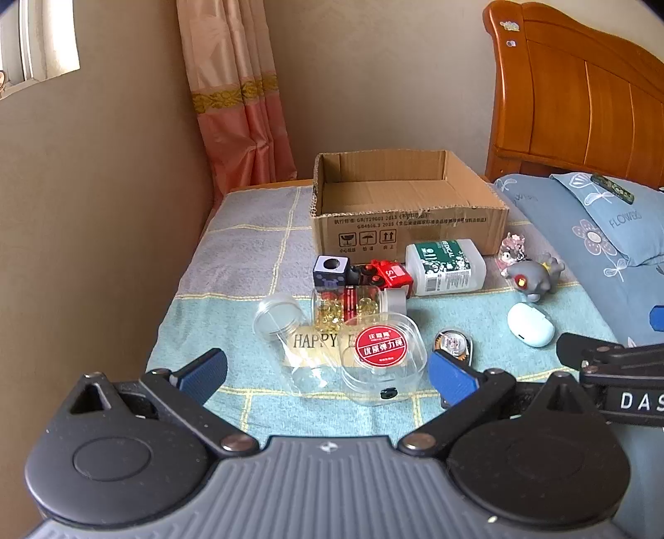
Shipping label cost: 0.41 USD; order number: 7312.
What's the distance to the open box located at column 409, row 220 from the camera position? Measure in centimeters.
35.0 cm

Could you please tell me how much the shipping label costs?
The shipping label costs 0.41 USD.

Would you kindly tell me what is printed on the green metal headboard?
The headboard is actually brown and looks wooden, rather than green metal.

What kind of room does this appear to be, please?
It appears to be a bedroom, as there is a bed with a headboard and a pillow.

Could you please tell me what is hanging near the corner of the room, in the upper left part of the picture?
It is a pink curtain with a gold-coloured band across it.

